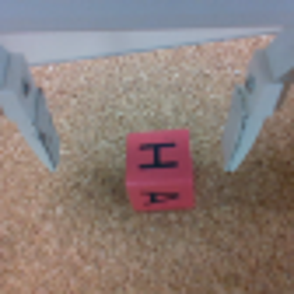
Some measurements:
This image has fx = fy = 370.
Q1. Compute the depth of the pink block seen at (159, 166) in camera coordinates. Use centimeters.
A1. 19 centimeters

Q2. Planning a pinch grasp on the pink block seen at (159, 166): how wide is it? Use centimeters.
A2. 3 centimeters

